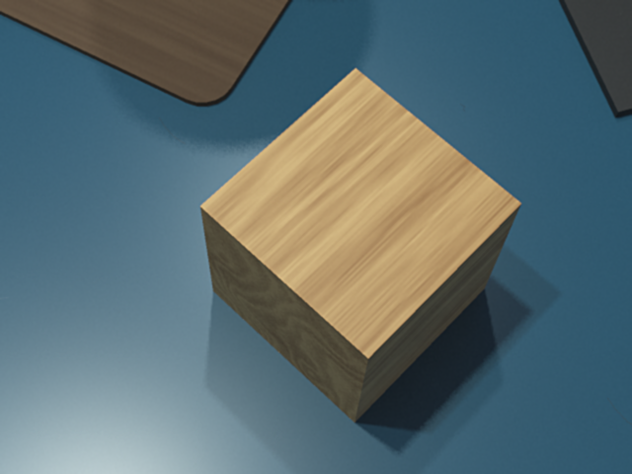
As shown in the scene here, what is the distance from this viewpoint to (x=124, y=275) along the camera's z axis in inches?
13.05

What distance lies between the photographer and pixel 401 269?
0.897 ft

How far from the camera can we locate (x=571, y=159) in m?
0.352

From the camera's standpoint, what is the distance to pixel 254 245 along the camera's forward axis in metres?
0.275

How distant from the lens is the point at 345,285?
271 millimetres

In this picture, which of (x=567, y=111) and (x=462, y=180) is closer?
(x=462, y=180)

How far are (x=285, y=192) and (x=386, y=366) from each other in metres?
0.053

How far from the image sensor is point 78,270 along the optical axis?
13.06 inches

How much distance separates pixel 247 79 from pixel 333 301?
0.115 m

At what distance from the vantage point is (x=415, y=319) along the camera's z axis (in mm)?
277

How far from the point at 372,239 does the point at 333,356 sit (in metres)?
0.032

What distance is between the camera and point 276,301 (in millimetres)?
287

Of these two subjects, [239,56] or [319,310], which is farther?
[239,56]

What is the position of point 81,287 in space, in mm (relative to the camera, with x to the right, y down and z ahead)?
(-68, 15, 330)

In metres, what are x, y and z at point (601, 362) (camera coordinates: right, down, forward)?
(0.082, 0.036, 0.324)

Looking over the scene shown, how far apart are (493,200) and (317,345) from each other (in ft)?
0.188

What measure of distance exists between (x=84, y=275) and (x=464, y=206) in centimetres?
11.8

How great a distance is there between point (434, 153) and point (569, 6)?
4.46 inches

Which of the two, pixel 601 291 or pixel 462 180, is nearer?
pixel 462 180

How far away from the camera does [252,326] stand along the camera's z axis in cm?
32.5

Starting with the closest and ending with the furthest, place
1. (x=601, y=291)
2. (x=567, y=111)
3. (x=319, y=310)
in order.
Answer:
(x=319, y=310) < (x=601, y=291) < (x=567, y=111)

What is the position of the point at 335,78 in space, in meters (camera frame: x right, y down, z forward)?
(0.006, -0.051, 0.362)

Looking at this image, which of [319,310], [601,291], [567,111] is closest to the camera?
[319,310]
